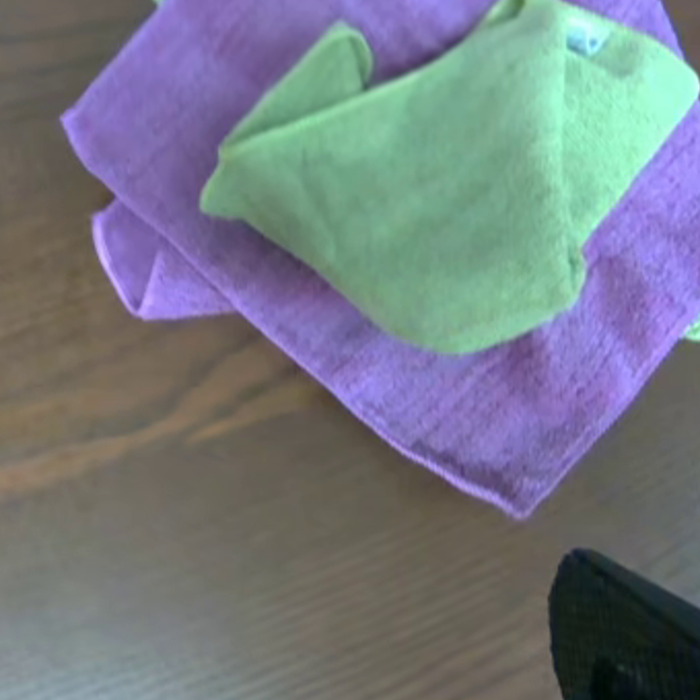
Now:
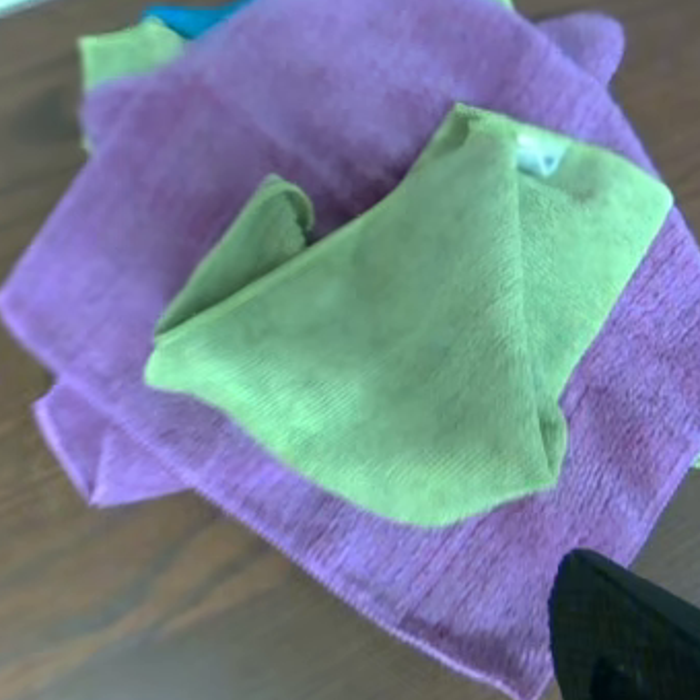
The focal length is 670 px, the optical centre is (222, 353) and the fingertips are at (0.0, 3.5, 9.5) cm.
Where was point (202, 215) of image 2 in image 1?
[264, 63]
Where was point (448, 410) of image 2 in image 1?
[483, 234]
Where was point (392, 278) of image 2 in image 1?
[439, 125]
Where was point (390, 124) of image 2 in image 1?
out of view
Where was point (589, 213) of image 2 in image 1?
[625, 87]
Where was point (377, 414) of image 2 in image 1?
[417, 239]
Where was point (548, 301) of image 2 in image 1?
[577, 167]
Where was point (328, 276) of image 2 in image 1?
[381, 119]
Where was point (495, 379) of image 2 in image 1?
[530, 207]
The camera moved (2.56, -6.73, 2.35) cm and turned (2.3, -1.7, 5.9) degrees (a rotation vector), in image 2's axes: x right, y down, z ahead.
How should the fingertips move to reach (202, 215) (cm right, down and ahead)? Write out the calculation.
Same point in image 1: (264, 63)
Lens distortion: small
With the camera's turn undone = (264, 63) rotated by (-2.3, 1.7, -5.9) degrees = (255, 90)
Shift in y = 90 - 215 = -125 px
Pixels from centre = 90 - 353 = -263 px
Depth = (focal length * move down - pixels from centre * move ahead) / shift = (670 * (-6.73) - (-263) * 2.35) / (-125) = (-4509.1 - (-618.05)) / (-125) = -3891.05 / (-125) = 31.1 cm
Right of the camera = (x - centre x) * depth / focal length = (202 - 222) * 31.1 / 670 = -0.9 cm
Down from the camera = (y - centre y) * depth / focal length = (215 - 353) * 31.1 / 670 = -6.4 cm
From the fingertips = (right, down, depth) - fingertips = (-0.9, -6.4, 31.1) - (0.0, 3.5, 9.5) = (-0.9, -9.9, 21.6) cm
Would closing now pinch that exact spot? no
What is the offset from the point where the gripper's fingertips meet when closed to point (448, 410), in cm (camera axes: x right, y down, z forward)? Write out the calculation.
Same point in image 1: (483, 234)
Lens distortion: small
With the camera's turn undone = (483, 234) rotated by (-2.3, 1.7, -5.9) degrees = (492, 233)
Shift in y = 233 - 410 = -177 px
Pixels from centre = 233 - 353 = -120 px
Depth = (focal length * move down - pixels from centre * move ahead) / shift = (670 * (-6.73) - (-120) * 2.35) / (-177) = (-4509.1 - (-282)) / (-177) = -4227.1 / (-177) = 23.9 cm
Right of the camera = (x - centre x) * depth / focal length = (448 - 222) * 23.9 / 670 = 8.1 cm
Down from the camera = (y - centre y) * depth / focal length = (410 - 353) * 23.9 / 670 = 2.0 cm
From the fingertips = (right, down, depth) - fingertips = (8.1, 2.0, 23.9) - (0.0, 3.5, 9.5) = (8.1, -1.5, 14.4) cm
Would closing now pinch that exact spot? no
